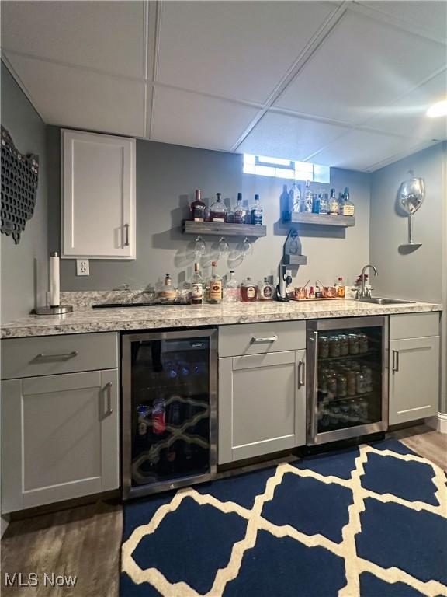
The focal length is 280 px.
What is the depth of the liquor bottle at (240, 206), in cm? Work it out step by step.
Edges: (240, 192), (240, 224)
True size ≈ 26.2 cm
Size in the image = 224 − 192 = 32 px
Distance = focal length × true size / size in the image = 280 × 26.2 / 32 = 229.2 cm
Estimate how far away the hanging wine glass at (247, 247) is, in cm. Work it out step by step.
Edges: (246, 237), (245, 257)
True size ≈ 17.4 cm
Size in the image = √((246 − 245)² + (257 − 237)²) = 20 px
Distance = focal length × true size / size in the image = 280 × 17.4 / 20 = 243.6 cm
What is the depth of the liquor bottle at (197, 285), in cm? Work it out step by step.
Edges: (198, 262), (195, 304)
True size ≈ 32.6 cm
Size in the image = √((198 − 195)² + (304 − 262)²) = 42 px
Distance = focal length × true size / size in the image = 280 × 32.6 / 42 = 217.3 cm
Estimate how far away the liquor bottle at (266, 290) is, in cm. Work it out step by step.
Edges: (266, 276), (266, 300)
True size ≈ 21.4 cm
Size in the image = 300 − 276 = 24 px
Distance = focal length × true size / size in the image = 280 × 21.4 / 24 = 249.7 cm
